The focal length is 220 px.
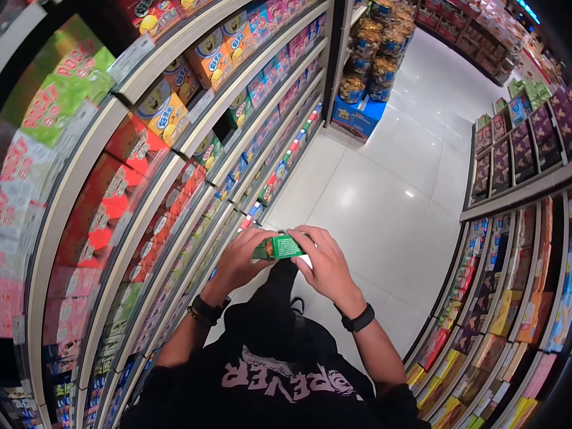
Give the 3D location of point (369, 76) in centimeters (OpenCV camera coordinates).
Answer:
(54.0, -84.5, 109.4)

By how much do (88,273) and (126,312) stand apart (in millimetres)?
266

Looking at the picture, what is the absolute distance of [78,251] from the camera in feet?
0.96

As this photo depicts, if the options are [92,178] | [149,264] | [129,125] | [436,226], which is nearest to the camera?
[92,178]

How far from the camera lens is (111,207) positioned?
1.132 feet

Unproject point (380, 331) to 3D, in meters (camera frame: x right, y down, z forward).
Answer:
(0.179, 0.215, 0.339)

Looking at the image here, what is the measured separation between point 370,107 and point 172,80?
1202mm

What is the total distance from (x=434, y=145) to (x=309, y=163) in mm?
1085

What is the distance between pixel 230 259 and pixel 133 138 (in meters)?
0.30

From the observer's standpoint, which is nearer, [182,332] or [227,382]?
[227,382]

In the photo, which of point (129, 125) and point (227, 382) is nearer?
point (227, 382)

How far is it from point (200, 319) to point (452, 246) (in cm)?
170.9

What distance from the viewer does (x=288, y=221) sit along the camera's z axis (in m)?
1.47

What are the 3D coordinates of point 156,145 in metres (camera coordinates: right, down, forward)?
(-0.272, -0.148, 0.390)

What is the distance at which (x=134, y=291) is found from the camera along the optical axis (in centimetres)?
53.2

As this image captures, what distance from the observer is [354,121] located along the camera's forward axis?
4.337ft

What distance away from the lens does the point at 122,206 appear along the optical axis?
37.2 centimetres

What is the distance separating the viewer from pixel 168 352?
0.30m

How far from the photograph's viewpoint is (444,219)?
4.407ft

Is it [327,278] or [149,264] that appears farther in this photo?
[149,264]

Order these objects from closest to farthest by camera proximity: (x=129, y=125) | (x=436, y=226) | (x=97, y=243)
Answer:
(x=129, y=125) → (x=97, y=243) → (x=436, y=226)

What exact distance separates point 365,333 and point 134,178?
54.7 cm

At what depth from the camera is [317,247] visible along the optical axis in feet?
1.26
